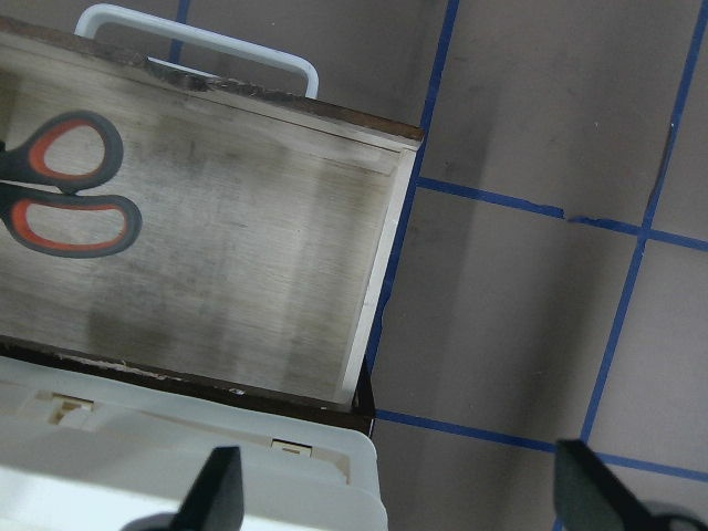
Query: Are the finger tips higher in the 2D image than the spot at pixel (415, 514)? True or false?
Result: true
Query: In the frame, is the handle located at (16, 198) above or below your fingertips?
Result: above
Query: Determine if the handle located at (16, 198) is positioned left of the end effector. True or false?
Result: true
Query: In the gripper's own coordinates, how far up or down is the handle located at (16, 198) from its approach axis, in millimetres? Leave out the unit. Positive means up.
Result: 85
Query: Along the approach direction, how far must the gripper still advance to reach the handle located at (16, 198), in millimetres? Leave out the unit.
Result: 220
